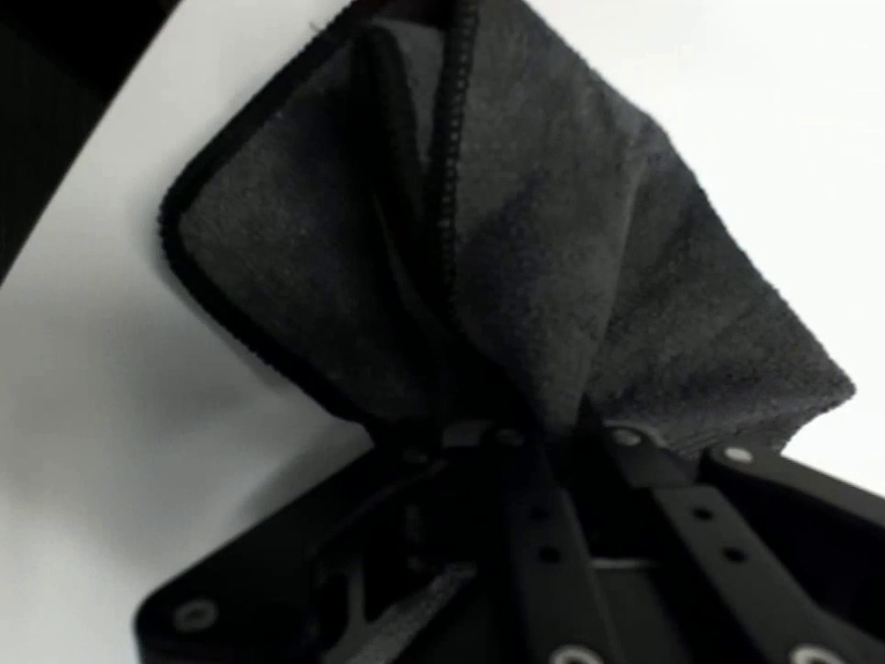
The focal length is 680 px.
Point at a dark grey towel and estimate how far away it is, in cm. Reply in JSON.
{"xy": [448, 238], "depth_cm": 14.0}
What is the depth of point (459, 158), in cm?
14.2
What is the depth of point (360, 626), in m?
0.106
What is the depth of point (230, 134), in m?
0.164
